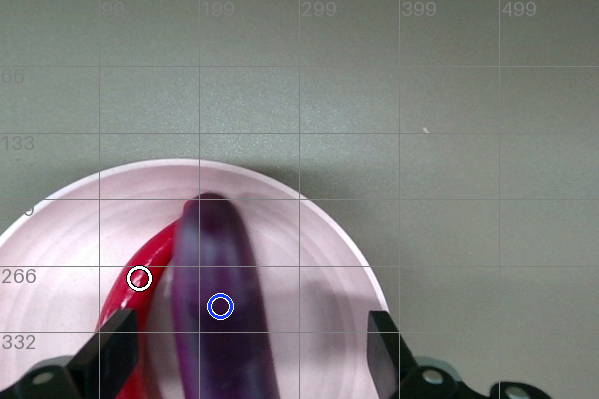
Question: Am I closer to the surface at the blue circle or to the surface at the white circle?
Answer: The surface at the blue circle

